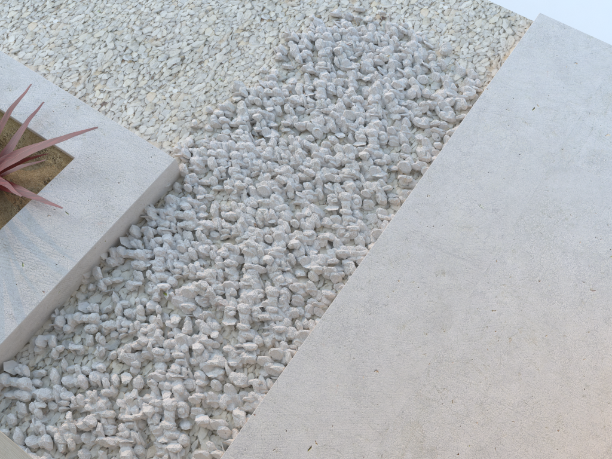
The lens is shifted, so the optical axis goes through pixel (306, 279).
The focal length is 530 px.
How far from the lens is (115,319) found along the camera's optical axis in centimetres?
194

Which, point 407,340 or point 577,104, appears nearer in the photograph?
point 407,340

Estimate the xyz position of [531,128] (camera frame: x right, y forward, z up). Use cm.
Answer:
(94, 221, 63)

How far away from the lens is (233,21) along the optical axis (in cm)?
252

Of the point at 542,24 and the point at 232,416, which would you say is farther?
the point at 542,24

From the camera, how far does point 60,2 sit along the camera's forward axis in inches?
101

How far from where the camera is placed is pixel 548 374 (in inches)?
71.3

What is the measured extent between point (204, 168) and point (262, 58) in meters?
0.64

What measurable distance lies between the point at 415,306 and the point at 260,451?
0.74 metres

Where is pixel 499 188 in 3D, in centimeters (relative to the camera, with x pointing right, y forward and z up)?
(77, 210, 36)

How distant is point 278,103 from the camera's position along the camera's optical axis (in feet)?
7.52

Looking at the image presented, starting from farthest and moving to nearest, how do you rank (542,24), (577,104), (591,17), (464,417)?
1. (591,17)
2. (542,24)
3. (577,104)
4. (464,417)

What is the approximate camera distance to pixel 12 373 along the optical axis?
6.04 ft

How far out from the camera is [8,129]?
7.10ft

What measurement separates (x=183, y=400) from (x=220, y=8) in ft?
6.15

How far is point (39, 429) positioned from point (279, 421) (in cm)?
81

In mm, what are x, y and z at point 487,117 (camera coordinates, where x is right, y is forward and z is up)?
(767, 2231, 685)

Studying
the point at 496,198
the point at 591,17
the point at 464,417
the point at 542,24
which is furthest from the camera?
the point at 591,17

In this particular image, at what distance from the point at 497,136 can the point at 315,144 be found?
0.76 meters

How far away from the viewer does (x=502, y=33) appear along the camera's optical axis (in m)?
2.49

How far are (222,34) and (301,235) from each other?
114 cm

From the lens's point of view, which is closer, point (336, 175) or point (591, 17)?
point (336, 175)

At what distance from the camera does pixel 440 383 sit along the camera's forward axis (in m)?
1.80
